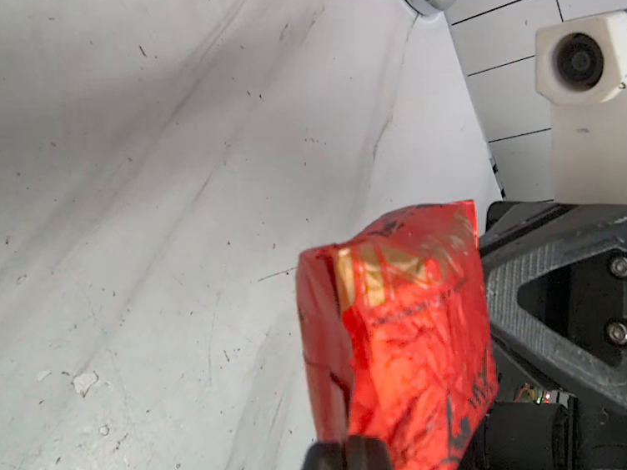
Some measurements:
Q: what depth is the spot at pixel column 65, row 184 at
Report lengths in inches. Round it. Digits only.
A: 8
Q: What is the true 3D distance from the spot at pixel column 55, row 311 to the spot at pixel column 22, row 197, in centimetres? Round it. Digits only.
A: 4
